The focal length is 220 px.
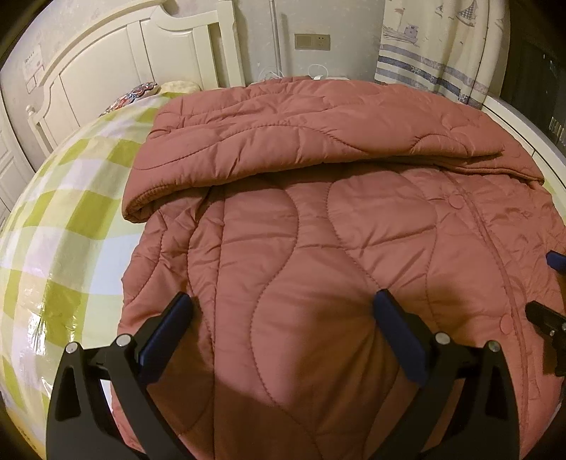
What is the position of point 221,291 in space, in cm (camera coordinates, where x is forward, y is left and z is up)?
(11.6, 3.3, -3.3)

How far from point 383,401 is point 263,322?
0.253 feet

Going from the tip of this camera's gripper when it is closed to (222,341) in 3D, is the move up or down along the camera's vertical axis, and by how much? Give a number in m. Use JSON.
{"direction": "down", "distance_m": 0.021}

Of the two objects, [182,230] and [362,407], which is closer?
[362,407]

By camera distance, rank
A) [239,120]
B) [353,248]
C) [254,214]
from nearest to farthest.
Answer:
1. [353,248]
2. [254,214]
3. [239,120]

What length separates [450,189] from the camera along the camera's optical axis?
146 mm

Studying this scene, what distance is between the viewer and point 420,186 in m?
0.151

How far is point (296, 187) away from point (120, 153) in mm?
241

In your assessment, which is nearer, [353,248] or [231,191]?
[353,248]

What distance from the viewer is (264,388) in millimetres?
85

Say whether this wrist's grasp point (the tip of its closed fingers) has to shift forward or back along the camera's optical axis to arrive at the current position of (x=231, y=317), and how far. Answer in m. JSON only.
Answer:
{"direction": "back", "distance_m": 0.023}

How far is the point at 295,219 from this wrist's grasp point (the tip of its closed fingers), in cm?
4.6

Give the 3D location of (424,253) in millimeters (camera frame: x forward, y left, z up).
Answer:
(116, -90, -13)

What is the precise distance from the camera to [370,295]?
4.22 inches

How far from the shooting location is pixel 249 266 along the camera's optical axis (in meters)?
0.124

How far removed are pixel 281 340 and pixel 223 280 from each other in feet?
0.154

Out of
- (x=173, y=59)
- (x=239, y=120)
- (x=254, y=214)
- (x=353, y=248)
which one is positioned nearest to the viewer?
(x=353, y=248)

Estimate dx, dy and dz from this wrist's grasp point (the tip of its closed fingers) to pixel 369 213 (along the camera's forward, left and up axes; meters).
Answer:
(0.008, -0.060, 0.048)

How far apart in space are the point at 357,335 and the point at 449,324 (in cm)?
5.8

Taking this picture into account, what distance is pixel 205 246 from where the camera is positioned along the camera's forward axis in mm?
132

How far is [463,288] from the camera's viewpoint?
97mm

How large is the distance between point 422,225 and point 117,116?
449mm

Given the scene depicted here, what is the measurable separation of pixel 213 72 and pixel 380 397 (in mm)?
1170

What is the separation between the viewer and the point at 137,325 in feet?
0.314

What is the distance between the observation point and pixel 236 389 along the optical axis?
0.278ft

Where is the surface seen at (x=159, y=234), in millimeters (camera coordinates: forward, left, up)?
(134, 85, -1)

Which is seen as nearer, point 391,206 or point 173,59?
point 391,206
